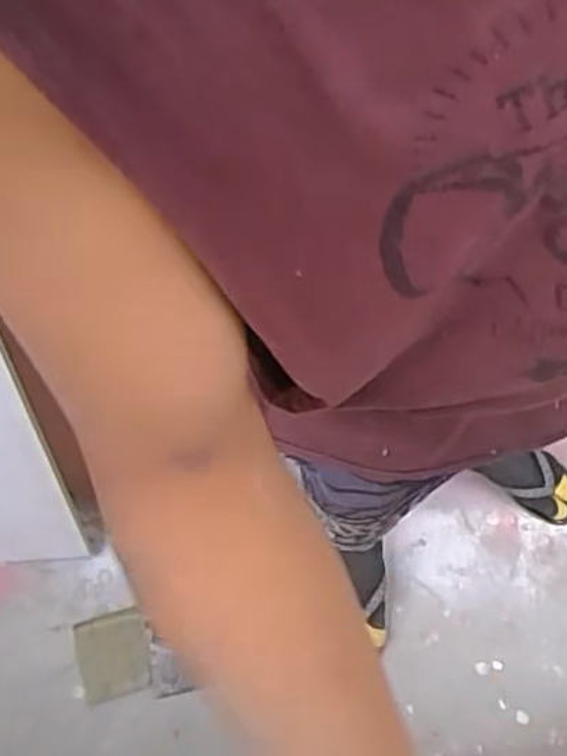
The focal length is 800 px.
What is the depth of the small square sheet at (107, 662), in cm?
133.7
